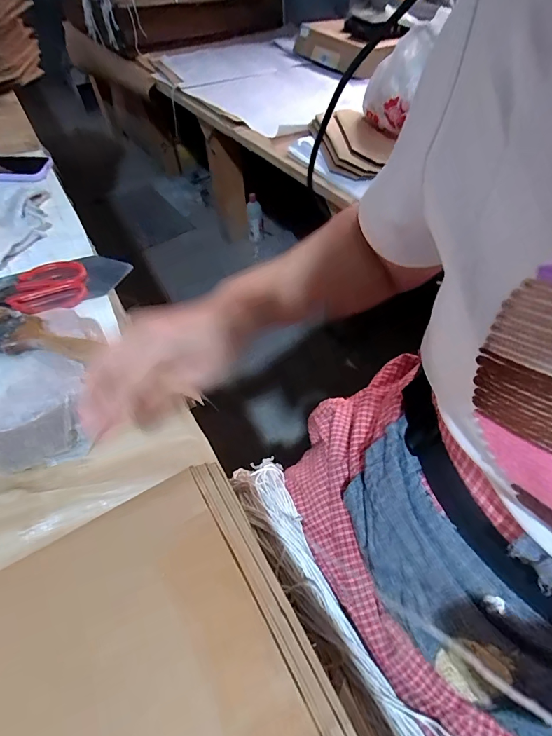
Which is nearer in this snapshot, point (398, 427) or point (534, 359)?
point (534, 359)

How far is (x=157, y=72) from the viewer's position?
1.546 metres

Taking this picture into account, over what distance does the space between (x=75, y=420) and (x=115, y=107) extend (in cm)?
258.4

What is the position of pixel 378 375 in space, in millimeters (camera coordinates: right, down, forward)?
(120, 9, 463)

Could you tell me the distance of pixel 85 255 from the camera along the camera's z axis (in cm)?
57.8

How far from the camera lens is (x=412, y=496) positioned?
0.302 meters

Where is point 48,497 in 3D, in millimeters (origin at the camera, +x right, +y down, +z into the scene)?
(-198, 112, 344)

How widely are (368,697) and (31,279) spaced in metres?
0.612

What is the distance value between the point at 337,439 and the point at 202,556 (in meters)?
0.206

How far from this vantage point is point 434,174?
0.216m

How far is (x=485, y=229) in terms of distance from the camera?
195 millimetres

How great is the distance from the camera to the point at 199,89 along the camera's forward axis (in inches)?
56.25

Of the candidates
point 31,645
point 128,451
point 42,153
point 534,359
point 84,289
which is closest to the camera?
point 534,359

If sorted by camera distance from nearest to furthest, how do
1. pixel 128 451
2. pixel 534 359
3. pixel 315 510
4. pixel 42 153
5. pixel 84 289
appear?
pixel 534 359
pixel 128 451
pixel 315 510
pixel 84 289
pixel 42 153

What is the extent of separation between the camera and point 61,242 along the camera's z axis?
1.977 feet

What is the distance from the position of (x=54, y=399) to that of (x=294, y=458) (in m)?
0.848

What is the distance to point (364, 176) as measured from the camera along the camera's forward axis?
92.5cm

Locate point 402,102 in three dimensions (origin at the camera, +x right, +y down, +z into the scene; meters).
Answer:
(0.288, -0.603, 0.901)

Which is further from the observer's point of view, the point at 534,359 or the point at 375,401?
the point at 375,401

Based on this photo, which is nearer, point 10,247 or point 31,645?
point 31,645

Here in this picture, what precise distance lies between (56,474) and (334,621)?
30.2cm

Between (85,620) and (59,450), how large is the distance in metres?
0.145

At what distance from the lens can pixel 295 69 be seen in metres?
1.395
